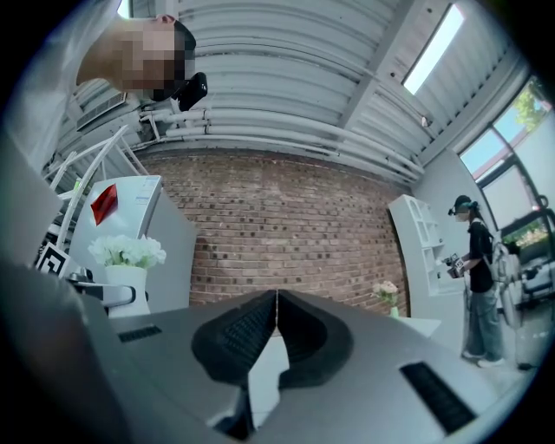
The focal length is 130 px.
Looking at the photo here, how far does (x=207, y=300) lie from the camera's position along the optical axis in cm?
76.7

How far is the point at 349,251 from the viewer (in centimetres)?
112.7

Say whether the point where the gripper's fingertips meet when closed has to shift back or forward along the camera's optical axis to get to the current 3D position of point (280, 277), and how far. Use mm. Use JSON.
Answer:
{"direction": "forward", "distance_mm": 825}

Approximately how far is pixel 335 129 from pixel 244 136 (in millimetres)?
988

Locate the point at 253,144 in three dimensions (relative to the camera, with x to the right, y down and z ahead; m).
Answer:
(-0.308, -0.948, 1.451)

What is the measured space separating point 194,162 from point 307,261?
4.978ft

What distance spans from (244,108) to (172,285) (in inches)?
70.87

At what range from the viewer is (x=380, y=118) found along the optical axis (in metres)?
1.31

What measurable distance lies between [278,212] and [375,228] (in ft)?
3.69

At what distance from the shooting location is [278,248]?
1018 mm

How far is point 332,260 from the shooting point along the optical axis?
1058 millimetres

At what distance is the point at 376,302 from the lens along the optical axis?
0.95m

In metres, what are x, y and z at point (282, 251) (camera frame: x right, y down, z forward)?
(0.027, 0.236, 1.014)

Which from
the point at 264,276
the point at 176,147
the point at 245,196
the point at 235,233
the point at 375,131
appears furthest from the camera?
the point at 375,131

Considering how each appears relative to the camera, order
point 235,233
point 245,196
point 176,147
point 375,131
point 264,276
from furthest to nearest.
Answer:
point 375,131, point 176,147, point 245,196, point 235,233, point 264,276

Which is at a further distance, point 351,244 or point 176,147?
point 176,147

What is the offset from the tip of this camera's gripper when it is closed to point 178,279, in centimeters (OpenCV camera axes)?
(-55.6, 27.0, 48.6)

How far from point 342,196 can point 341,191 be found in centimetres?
7.6

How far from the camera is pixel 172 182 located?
3.517ft

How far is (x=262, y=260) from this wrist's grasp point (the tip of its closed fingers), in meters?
0.89

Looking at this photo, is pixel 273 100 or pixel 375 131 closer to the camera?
pixel 273 100

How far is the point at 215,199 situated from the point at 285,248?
745 millimetres

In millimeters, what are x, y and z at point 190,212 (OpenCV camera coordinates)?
(-757, -85, 996)

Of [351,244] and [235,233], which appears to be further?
[351,244]

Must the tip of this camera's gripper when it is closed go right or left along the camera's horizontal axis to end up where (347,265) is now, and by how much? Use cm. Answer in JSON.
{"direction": "right", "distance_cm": 61.7}

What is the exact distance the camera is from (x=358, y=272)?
3.446 feet

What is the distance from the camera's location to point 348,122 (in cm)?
124.3
